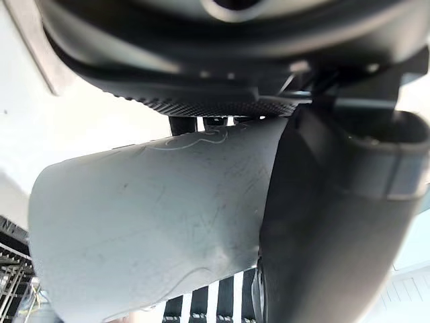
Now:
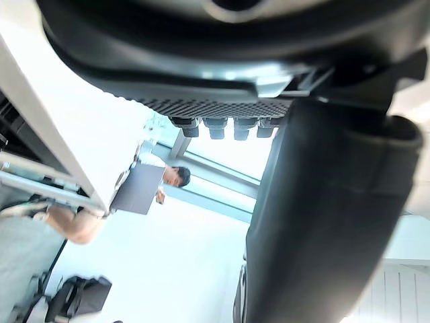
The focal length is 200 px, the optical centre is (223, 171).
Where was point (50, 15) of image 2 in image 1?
on the gripper
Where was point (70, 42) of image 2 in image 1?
on the gripper
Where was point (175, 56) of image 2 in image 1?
on the gripper
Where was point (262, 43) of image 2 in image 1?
on the gripper
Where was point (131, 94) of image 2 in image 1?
on the gripper
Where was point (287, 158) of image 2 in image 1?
moved
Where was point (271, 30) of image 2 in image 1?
on the gripper
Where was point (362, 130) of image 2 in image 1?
on the gripper
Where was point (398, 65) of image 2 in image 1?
on the gripper
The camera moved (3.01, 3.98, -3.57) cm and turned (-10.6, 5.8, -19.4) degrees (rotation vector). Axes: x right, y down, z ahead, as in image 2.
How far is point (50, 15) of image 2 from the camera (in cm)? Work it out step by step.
Match in image 1: it moves with the camera, so can't triangulate
Depth by eye ≈ 4.0 cm
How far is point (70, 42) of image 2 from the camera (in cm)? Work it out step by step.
Match in image 1: it moves with the camera, so can't triangulate
Depth by eye ≈ 4.5 cm
